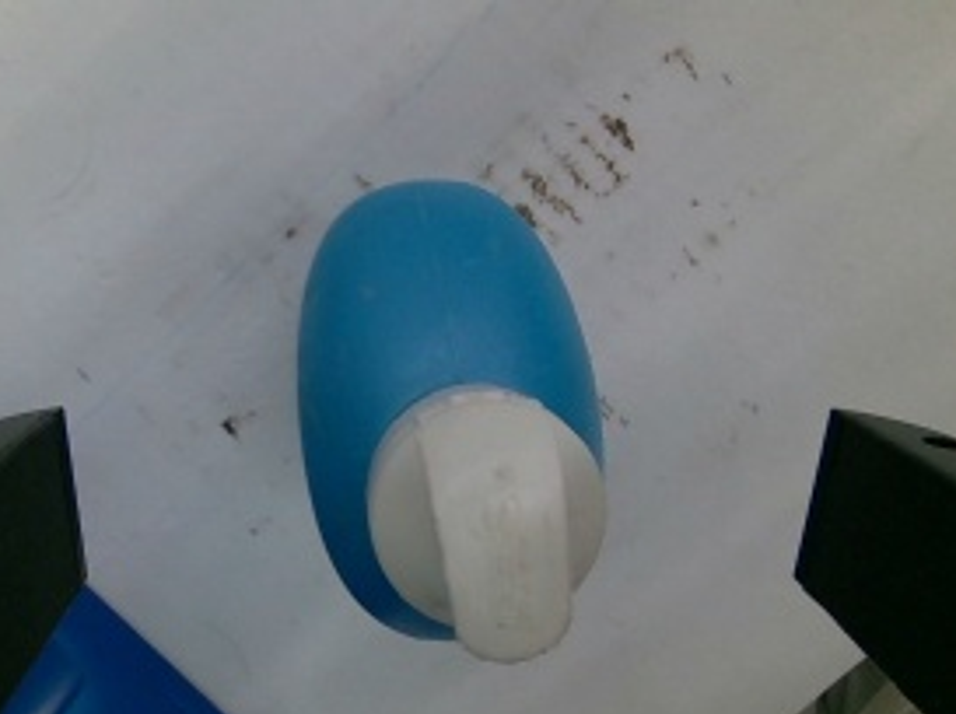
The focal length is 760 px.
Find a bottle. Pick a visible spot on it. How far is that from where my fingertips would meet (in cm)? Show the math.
Where the fingertips would meet: at (436, 470), depth ~ 11.4 cm
Bottle: at (449, 425), depth ~ 10.0 cm
Forward = object depth - fingertip depth = 10.0 - 11.4 = -1.4 cm
Right of the fingertips ~ 0.1 cm
Down from the fingertips ~ -0.7 cm
Distance = sqrt(forward**2 + right**2 + down**2) = sqrt((-1.4)**2 + 0.1**2 + (-0.7)**2) = 1.6 cm
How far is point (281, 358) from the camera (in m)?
0.285
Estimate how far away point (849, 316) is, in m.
0.292
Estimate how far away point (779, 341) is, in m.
0.293
